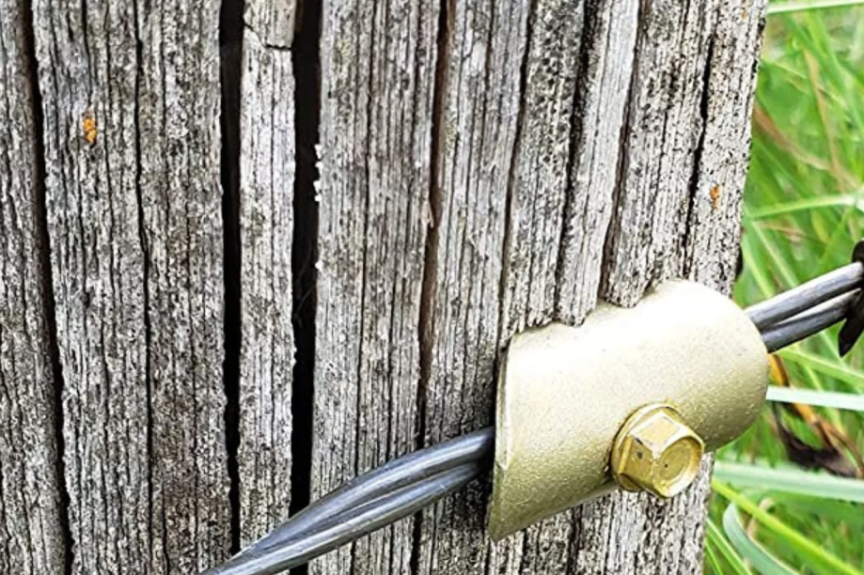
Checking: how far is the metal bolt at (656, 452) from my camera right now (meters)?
about 0.236 m
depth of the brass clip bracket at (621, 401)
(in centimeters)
about 23.7 cm
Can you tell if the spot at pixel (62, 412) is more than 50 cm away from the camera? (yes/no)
no
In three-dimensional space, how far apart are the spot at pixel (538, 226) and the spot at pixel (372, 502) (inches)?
about 1.3 in
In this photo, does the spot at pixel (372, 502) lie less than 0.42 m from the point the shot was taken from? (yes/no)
yes
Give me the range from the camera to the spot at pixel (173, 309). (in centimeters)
about 22.8 cm
